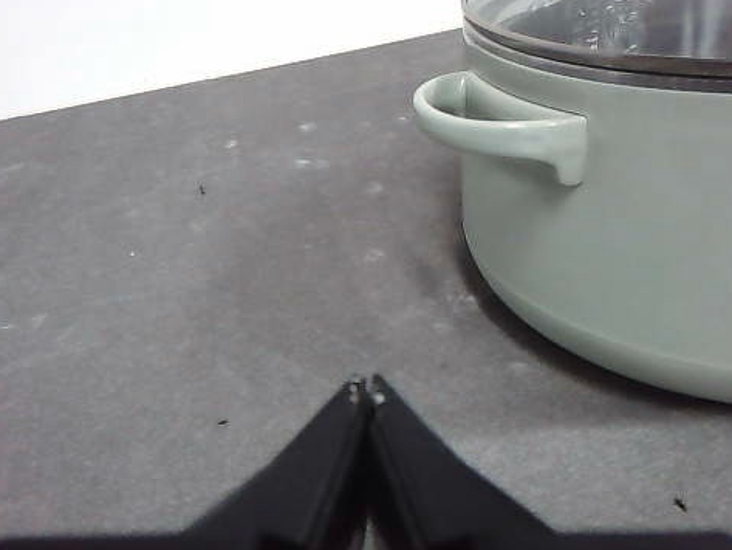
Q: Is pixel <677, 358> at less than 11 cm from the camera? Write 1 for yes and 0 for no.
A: 0
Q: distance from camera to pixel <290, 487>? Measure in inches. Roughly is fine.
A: 4
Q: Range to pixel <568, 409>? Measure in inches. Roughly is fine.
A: 11
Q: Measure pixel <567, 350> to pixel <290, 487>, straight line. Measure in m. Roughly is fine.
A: 0.25
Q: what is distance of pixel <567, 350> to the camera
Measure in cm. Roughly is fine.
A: 31
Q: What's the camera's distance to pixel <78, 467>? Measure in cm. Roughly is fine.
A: 30
